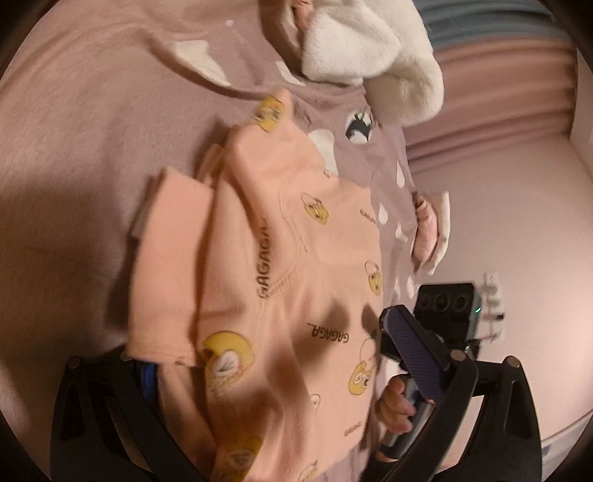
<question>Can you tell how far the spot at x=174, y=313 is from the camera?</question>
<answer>around 6.8 centimeters</answer>
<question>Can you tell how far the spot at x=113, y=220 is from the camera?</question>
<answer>around 6.5 centimeters</answer>
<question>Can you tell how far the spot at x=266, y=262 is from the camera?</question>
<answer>around 9.2 centimeters</answer>
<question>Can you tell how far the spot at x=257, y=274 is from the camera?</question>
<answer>around 8.8 centimeters</answer>
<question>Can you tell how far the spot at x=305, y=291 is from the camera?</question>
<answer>around 10.5 centimeters</answer>
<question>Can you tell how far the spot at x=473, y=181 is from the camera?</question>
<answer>around 118.6 centimeters</answer>
